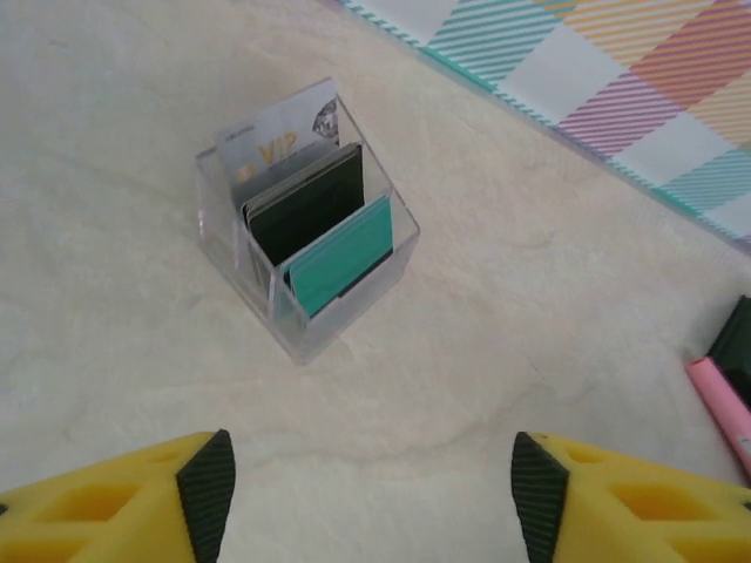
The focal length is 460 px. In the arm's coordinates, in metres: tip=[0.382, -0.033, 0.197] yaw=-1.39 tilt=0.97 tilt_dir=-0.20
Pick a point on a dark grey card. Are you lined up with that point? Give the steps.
Dark grey card: pixel (308, 209)
Going straight down, the gripper lands at: (209, 475)
Gap right in the image ≈ 0.027 m
Gap up in the image ≈ 0.136 m
Image right, in the arm's axes = (cos(yaw), sin(yaw)) = (cos(-1.39), sin(-1.39)) = (0.180, -0.984)
Image up, in the arm's axes = (-sin(yaw), cos(yaw)) = (0.984, 0.180)
Move = gap right × image right + gap up × image up = 0.027 × (0.180, -0.984) + 0.136 × (0.984, 0.180) = (0.139, -0.002) m
New position = tip + move = (0.382, -0.033) + (0.139, -0.002) = (0.521, -0.035) m
Distance to move = √(0.139² + (-0.002)²) = 0.139 m
Lined up (within 0.02 m)? 0.139 ≥ 0.02, so no
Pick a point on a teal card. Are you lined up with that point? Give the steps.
Teal card: pixel (340, 252)
Going straight down, the gripper lands at: (209, 475)
Gap right in the image ≈ 0.050 m
Gap up in the image ≈ 0.118 m
Image right, in the arm's axes = (cos(yaw), sin(yaw)) = (cos(-1.39), sin(-1.39)) = (0.180, -0.984)
Image up, in the arm's axes = (-sin(yaw), cos(yaw)) = (0.984, 0.180)
Move = gap right × image right + gap up × image up = 0.050 × (0.180, -0.984) + 0.118 × (0.984, 0.180) = (0.125, -0.028) m
New position = tip + move = (0.382, -0.033) + (0.125, -0.028) = (0.507, -0.061) m
Distance to move = √(0.125² + (-0.028)²) = 0.128 m
Lined up (within 0.02 m)? 0.128 ≥ 0.02, so no
